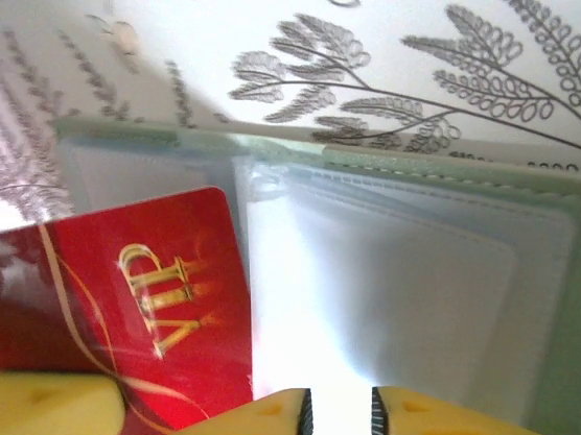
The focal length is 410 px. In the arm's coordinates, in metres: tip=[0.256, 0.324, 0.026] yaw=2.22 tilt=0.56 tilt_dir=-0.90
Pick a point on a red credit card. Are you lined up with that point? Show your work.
Red credit card: at (145, 301)
Spot straight below the gripper: (365, 375)
Error right in the picture ≈ -0.042 m
Error up in the picture ≈ 0.023 m
Picture right, in the arm's axes = (cos(yaw), sin(yaw)) = (cos(2.22), sin(2.22)) = (-0.605, 0.797)
Picture up, in the arm's axes = (-sin(yaw), cos(yaw)) = (-0.797, -0.605)
Move = error right × picture right + error up × picture up = -0.042 × (-0.605, 0.797) + 0.023 × (-0.797, -0.605) = (0.007, -0.047) m
New position = tip + move = (0.256, 0.324) + (0.007, -0.047) = (0.263, 0.277) m
Distance to move = √(0.007² + (-0.047)²) = 0.048 m
Lined up (within 0.02 m)? 0.048 ≥ 0.02, so no
